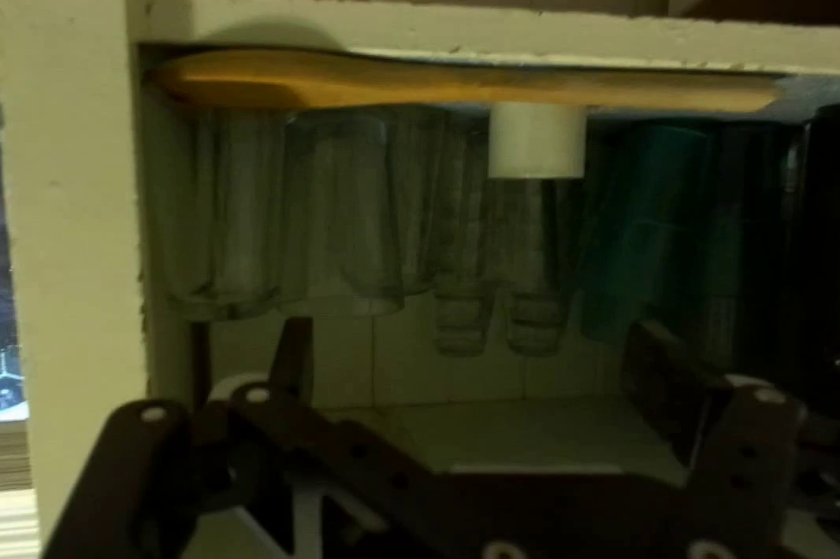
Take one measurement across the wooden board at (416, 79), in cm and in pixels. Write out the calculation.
True size ≈ 30.6 cm
Opposite edges: (152, 79), (775, 81)
Size in the image = sqrt((775 - 152)^2 + (81 - 79)^2) = 623 px
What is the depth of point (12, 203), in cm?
19.6
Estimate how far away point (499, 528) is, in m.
0.073
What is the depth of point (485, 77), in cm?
26.9
